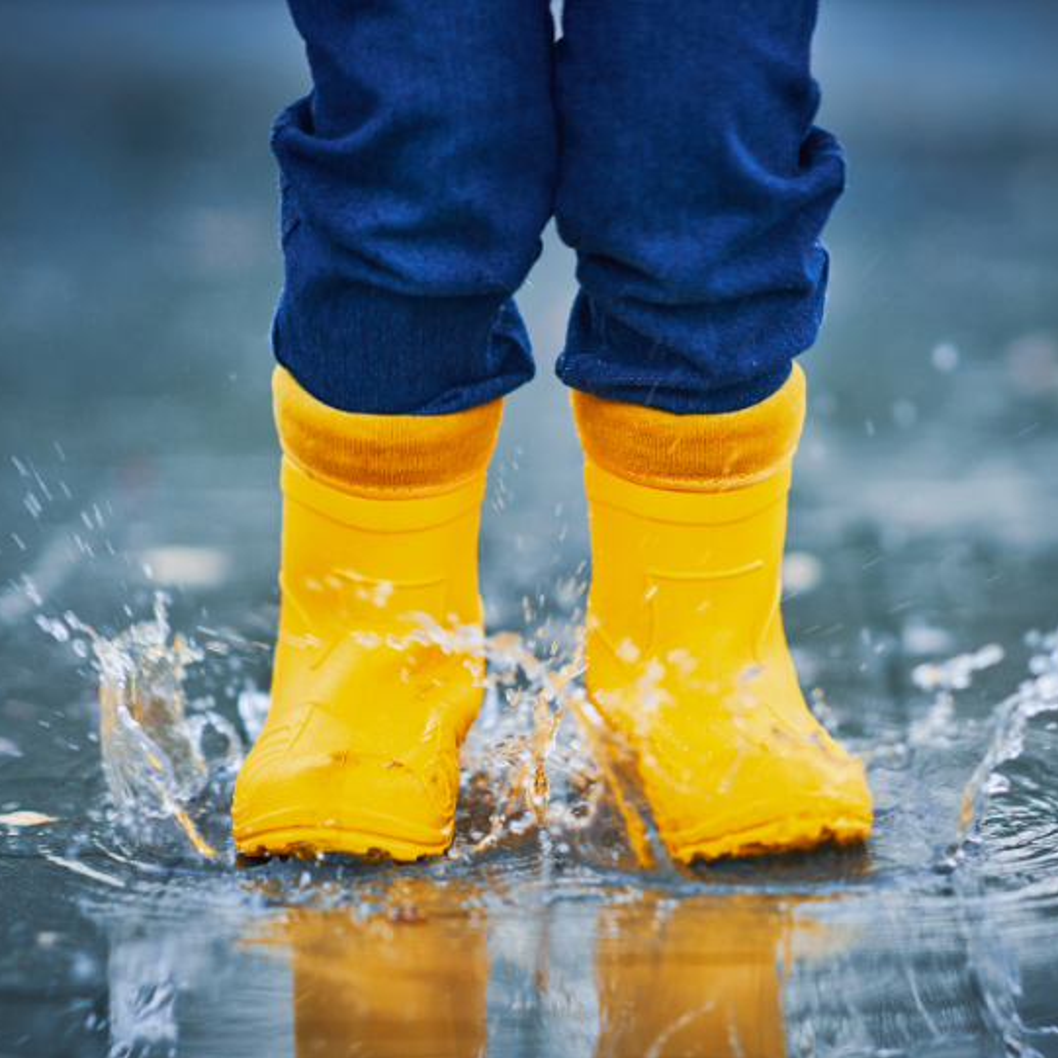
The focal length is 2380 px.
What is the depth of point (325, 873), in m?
0.952
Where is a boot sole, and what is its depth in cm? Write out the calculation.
Position in the image: (769, 839)
Endpoints: (669, 851), (873, 828)
Size in the image = √((873 − 669)² + (851 − 828)²) = 205 px
Actual size ≈ 8.3 cm
Depth = focal length × actual size / size in the image = 2380 × 8.3 / 205 = 96.4 cm
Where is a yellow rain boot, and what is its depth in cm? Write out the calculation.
Position in the image: (706, 628)
Endpoints: (656, 409), (753, 855)
Size in the image = √((753 − 656)² + (855 − 409)²) = 456 px
Actual size ≈ 18.7 cm
Depth = focal length × actual size / size in the image = 2380 × 18.7 / 456 = 97.6 cm
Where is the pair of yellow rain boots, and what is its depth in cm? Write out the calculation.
Position in the image: (640, 624)
Endpoints: (282, 624), (781, 636)
Size in the image = √((781 − 282)² + (636 − 624)²) = 499 px
Actual size ≈ 20.5 cm
Depth = focal length × actual size / size in the image = 2380 × 20.5 / 499 = 97.8 cm
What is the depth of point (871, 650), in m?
1.202
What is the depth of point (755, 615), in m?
0.995
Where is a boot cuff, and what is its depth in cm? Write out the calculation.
Position in the image: (693, 440)
Endpoints: (583, 444), (798, 437)
Size in the image = √((798 − 583)² + (444 − 437)²) = 215 px
Actual size ≈ 8.7 cm
Depth = focal length × actual size / size in the image = 2380 × 8.7 / 215 = 96.3 cm
